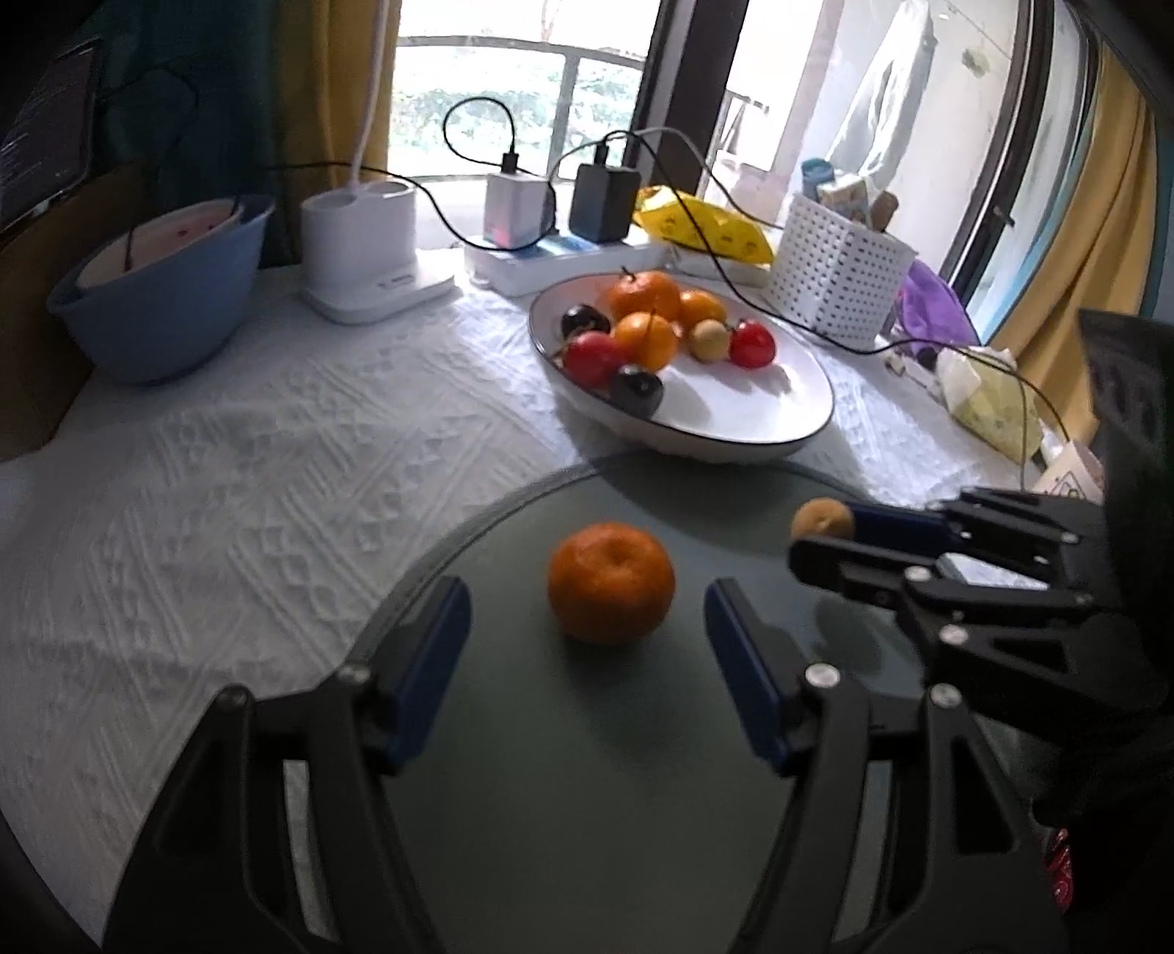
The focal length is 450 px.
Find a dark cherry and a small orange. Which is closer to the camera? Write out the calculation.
Dark cherry: at (633, 389), depth ~ 19.7 cm
Small orange: at (609, 577), depth ~ 12.1 cm
Compare the depths: 12.1 < 19.7
Answer: small orange
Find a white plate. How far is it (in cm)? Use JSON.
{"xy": [723, 412], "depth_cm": 23.0}
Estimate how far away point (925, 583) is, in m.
0.098
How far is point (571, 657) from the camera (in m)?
0.134
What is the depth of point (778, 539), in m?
0.181
